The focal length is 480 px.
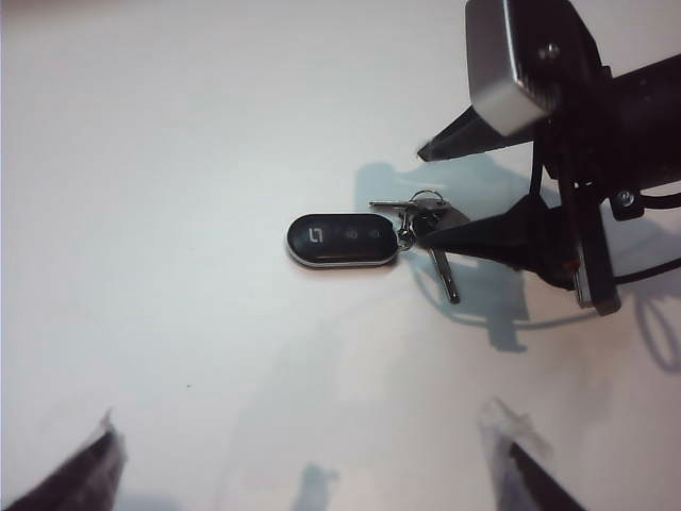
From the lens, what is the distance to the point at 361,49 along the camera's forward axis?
41.1cm

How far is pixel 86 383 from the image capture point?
23.1cm

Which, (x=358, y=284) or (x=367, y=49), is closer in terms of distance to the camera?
(x=358, y=284)

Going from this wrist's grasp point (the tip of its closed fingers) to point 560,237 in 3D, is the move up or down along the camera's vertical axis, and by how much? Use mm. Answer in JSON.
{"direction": "up", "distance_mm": 47}

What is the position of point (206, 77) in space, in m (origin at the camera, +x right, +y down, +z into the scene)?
(-0.105, -0.132, 0.357)

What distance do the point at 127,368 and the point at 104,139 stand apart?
15.5 centimetres

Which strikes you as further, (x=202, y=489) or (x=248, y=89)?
(x=248, y=89)

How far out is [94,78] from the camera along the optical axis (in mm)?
335

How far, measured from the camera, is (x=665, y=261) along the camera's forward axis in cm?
34.6

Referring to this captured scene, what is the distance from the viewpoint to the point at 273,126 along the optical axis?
0.344 meters

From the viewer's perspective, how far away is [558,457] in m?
0.255

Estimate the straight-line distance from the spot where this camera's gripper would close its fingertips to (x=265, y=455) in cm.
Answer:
14.8

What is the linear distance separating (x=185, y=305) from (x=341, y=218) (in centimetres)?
10.2

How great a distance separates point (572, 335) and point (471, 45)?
0.191m

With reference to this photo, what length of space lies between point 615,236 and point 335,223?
208 millimetres

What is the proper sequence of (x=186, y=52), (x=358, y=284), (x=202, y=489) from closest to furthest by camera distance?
(x=202, y=489) < (x=358, y=284) < (x=186, y=52)

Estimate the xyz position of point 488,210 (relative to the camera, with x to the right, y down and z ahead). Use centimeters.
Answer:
(9.8, -3.3, 34.0)

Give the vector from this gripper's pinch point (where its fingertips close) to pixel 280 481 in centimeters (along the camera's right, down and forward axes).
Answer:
(-2.3, 6.6, 12.9)

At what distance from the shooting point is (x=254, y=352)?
0.254 metres

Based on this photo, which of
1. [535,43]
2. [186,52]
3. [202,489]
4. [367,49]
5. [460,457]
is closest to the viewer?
[535,43]

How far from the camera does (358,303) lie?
0.280 metres

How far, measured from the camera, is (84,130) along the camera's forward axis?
0.310m

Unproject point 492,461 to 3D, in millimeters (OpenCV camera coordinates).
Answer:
(73, 104, 247)

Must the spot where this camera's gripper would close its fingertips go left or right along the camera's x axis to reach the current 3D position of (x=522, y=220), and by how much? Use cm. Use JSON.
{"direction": "right", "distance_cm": 9.3}

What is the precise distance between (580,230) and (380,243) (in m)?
0.111

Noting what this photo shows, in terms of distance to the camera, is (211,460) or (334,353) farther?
(334,353)

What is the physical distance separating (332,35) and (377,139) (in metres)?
0.122
